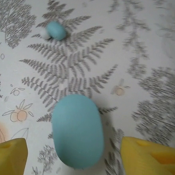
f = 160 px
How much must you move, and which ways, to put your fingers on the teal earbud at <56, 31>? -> It's 16 millimeters left, 56 millimeters up and 98 millimeters forward.
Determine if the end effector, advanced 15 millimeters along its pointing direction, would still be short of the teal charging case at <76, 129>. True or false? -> True.
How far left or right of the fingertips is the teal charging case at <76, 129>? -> From here, 3 millimeters right.
